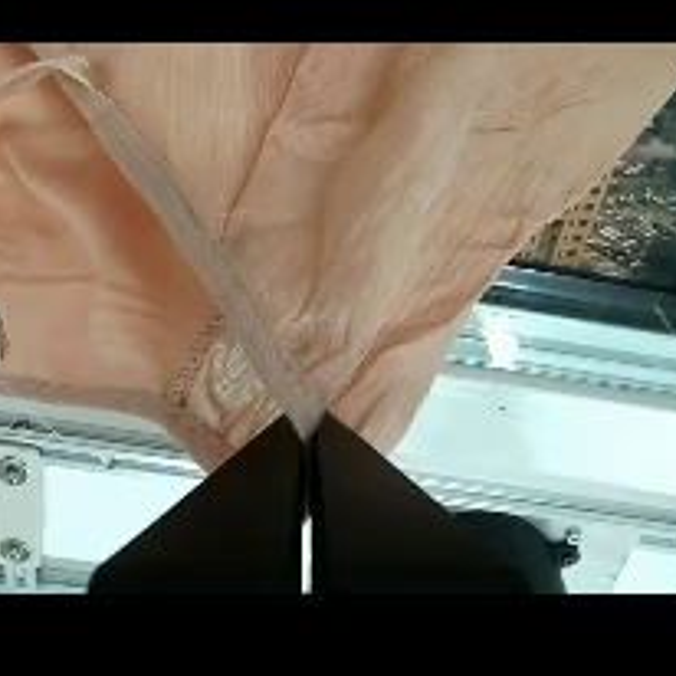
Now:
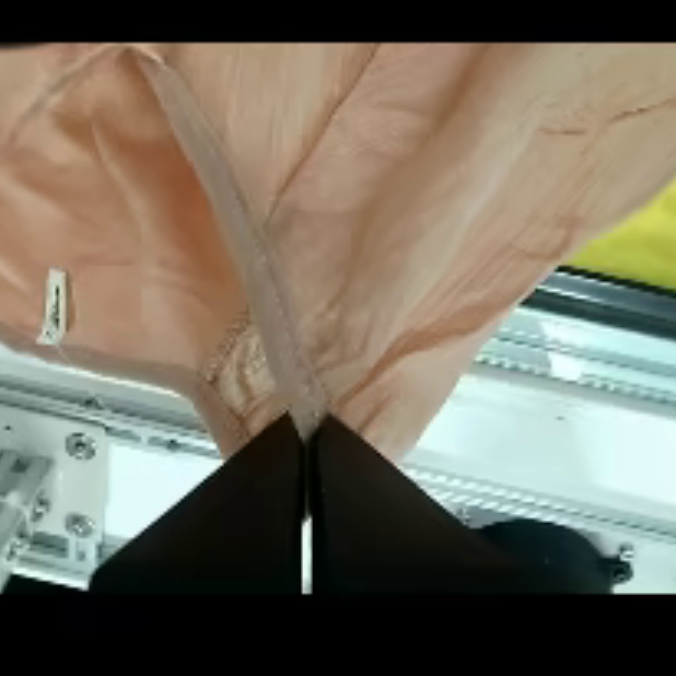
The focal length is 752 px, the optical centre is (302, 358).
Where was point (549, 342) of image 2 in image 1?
[487, 333]
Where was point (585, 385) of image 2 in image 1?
[521, 373]
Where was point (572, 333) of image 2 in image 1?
[509, 322]
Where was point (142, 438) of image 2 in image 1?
[78, 456]
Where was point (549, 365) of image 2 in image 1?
[490, 357]
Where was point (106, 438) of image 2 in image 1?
[40, 460]
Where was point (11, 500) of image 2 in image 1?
out of view
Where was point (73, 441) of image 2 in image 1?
[4, 465]
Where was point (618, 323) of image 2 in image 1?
[553, 310]
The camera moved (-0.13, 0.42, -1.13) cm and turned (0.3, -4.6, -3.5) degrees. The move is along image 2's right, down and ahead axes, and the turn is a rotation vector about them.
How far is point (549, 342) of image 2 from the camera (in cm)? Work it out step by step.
Match in image 1: (487, 333)
Lens distortion: small
Without the rotation = (487, 333) rotated by (-0.3, 4.6, 3.5) degrees = (553, 350)
Parallax in y = 350 − 342 = 8 px, too small to triangulate
Depth by eye ≈ 41.8 cm
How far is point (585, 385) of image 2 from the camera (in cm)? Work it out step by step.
Match in image 1: (521, 373)
Lens distortion: small
Without the rotation = (521, 373) rotated by (-0.3, 4.6, 3.5) degrees = (587, 393)
Parallax in y = 393 − 385 = 8 px, too small to triangulate
Depth by eye ≈ 42.9 cm
